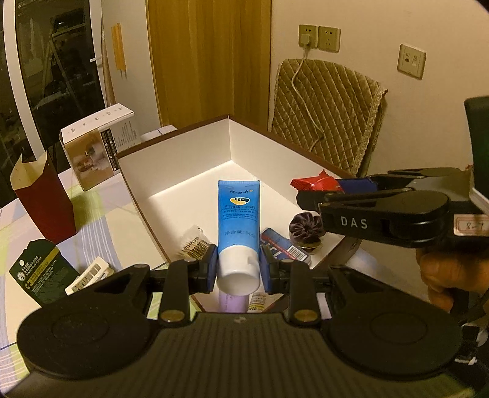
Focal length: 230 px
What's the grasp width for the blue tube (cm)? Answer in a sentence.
The width across the blue tube works out to 2.8 cm.
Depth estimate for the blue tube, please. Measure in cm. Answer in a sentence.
The distance between the lens and the blue tube is 17.1 cm.
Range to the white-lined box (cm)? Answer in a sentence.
Relative to the camera, the white-lined box sits at a depth of 43.3 cm.
